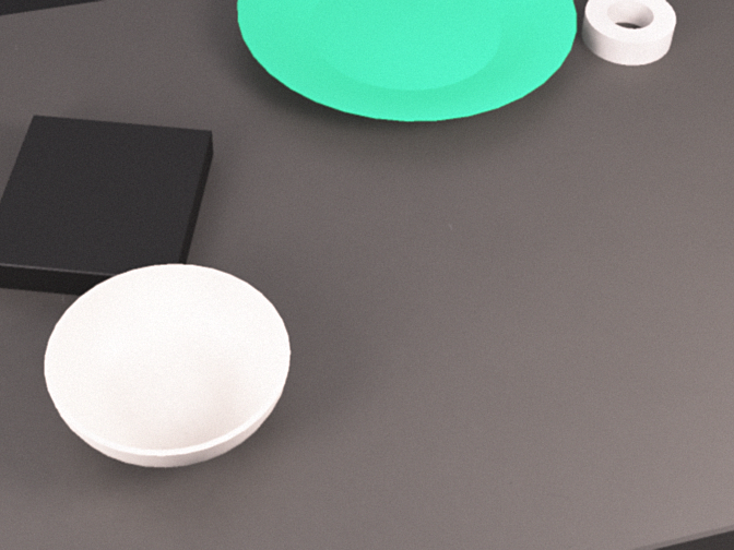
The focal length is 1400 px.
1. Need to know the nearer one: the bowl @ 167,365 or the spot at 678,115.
The bowl @ 167,365 is the nearer one.
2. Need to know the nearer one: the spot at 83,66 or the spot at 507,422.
The spot at 507,422 is the nearer one.
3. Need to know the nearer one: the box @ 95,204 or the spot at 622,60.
The box @ 95,204 is the nearer one.
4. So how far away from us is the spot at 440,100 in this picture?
Roughly 908 mm from the viewpoint.
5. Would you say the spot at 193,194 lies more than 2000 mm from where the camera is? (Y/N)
N
